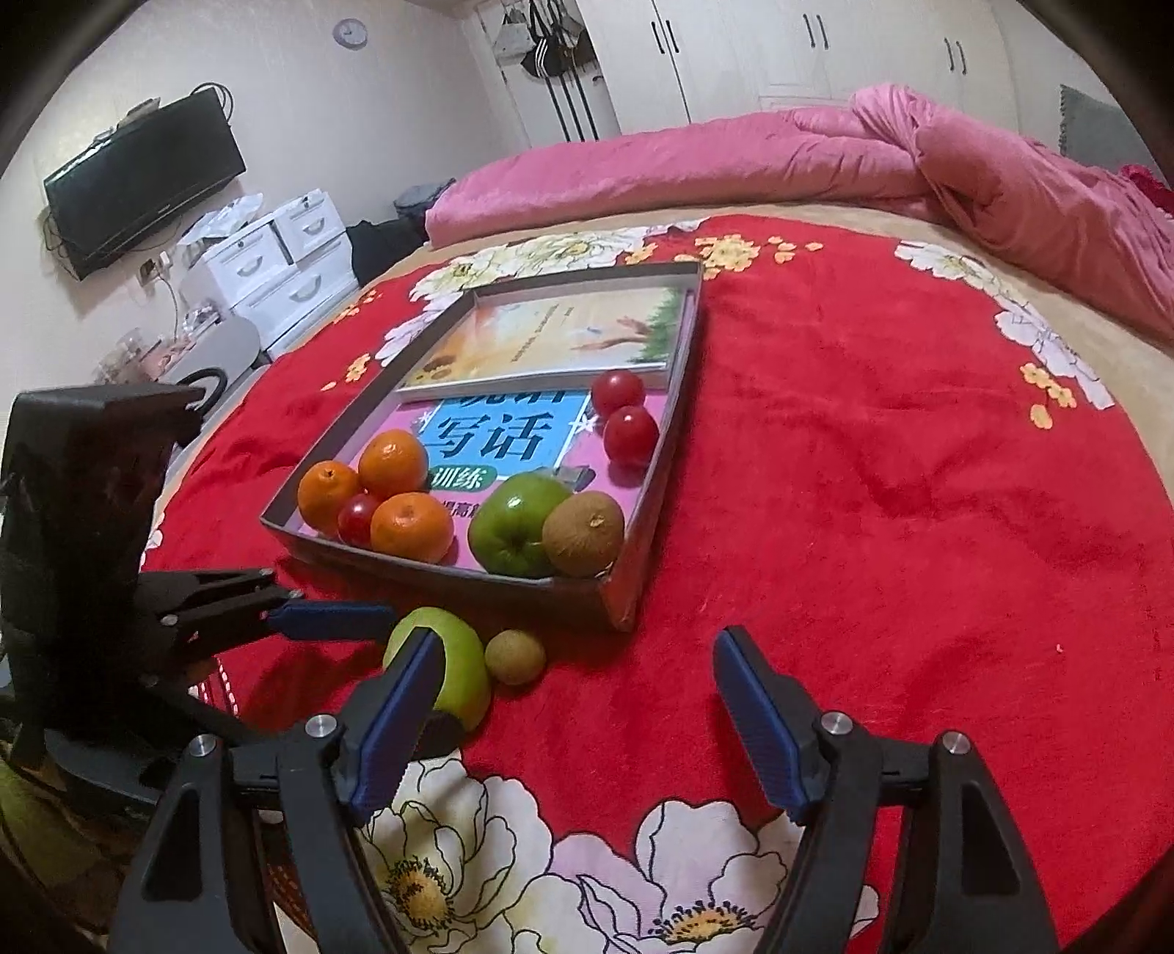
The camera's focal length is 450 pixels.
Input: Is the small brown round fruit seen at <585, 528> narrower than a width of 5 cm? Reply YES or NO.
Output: YES
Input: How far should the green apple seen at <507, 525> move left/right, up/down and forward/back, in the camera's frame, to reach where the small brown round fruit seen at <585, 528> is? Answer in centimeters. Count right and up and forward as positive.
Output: 2.7, 0.0, -2.1
